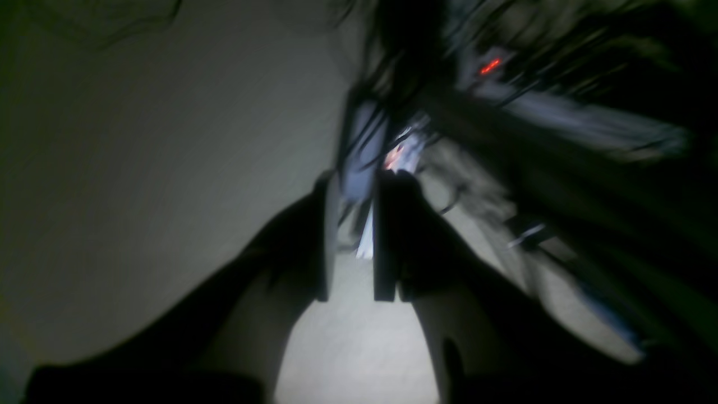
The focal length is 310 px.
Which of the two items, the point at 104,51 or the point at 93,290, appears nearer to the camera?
the point at 104,51

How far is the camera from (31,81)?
0.521m

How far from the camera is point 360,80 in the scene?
573mm

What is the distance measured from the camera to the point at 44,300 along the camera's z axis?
2.419 ft

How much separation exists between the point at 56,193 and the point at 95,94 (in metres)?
0.244

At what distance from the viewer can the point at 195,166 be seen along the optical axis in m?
0.622

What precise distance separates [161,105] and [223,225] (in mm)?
272

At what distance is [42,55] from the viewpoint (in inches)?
19.95

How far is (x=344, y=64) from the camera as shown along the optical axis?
0.562 metres

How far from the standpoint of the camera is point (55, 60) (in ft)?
1.683

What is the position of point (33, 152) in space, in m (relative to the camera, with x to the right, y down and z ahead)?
(-0.641, -0.102, 0.576)

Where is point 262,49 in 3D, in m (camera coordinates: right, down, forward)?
(-0.182, -0.277, 0.538)

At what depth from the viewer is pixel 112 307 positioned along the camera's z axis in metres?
0.767

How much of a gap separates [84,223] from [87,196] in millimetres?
71

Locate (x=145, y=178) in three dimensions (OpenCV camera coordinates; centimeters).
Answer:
(-45.3, -5.6, 62.3)

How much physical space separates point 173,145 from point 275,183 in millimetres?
206

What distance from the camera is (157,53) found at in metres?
0.524

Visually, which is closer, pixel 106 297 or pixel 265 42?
pixel 265 42

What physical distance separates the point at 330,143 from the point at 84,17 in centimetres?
45.2

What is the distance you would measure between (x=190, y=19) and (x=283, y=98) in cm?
19.1
